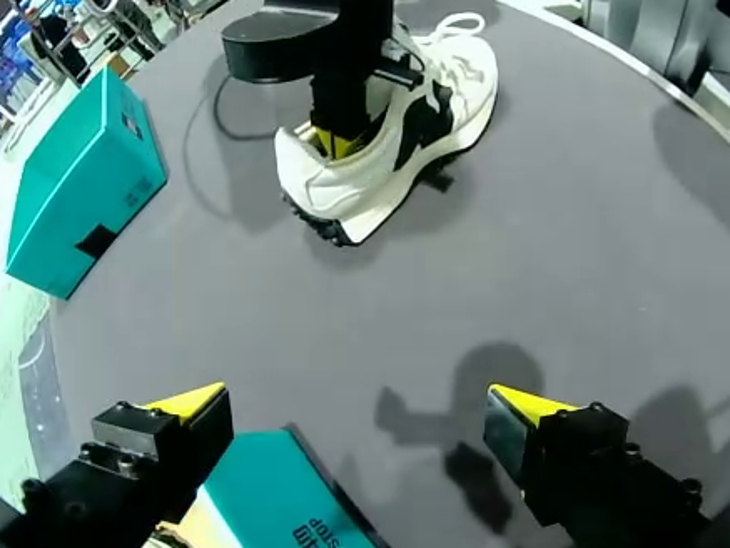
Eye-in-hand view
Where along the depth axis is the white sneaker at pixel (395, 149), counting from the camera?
28.4cm

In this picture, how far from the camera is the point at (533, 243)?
29.2cm

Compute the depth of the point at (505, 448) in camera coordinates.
9.0cm

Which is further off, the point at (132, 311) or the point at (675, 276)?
the point at (132, 311)

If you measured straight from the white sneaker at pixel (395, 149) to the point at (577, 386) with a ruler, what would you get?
25.0cm

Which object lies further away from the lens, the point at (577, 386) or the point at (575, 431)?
the point at (577, 386)

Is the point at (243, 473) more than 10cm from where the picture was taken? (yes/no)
yes

